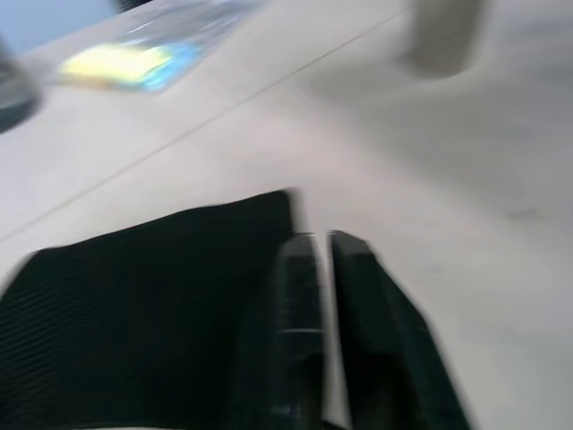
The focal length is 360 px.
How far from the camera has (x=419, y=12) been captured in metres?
0.243

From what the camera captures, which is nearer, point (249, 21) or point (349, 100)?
point (349, 100)

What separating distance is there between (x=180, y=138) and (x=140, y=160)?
0.036m

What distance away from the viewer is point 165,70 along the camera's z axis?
1.142ft

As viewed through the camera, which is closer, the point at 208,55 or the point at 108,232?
the point at 108,232

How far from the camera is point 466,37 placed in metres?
0.257

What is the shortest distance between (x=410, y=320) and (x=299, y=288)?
0.021 m

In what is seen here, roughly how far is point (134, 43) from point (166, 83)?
127 mm

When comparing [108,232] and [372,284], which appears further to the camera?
[108,232]

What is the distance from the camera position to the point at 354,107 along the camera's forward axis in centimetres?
26.4

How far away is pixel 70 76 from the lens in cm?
38.6

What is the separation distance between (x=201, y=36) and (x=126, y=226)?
0.923 ft

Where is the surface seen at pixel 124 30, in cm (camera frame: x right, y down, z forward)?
(-21.5, -24.9, 46.7)

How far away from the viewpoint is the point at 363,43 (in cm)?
33.0

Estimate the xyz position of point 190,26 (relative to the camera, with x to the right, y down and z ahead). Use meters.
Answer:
(-0.117, -0.233, 0.431)

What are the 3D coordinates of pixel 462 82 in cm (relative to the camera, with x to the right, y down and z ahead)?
(12.9, -9.8, 25.6)

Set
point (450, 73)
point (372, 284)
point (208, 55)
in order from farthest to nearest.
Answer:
point (208, 55)
point (450, 73)
point (372, 284)

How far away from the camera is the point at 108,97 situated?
35.2cm

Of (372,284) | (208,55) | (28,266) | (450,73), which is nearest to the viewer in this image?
(372,284)

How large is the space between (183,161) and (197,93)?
0.324 feet

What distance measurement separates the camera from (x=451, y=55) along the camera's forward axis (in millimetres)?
264

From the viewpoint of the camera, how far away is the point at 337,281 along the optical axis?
0.076 meters

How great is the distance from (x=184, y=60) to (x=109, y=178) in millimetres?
168
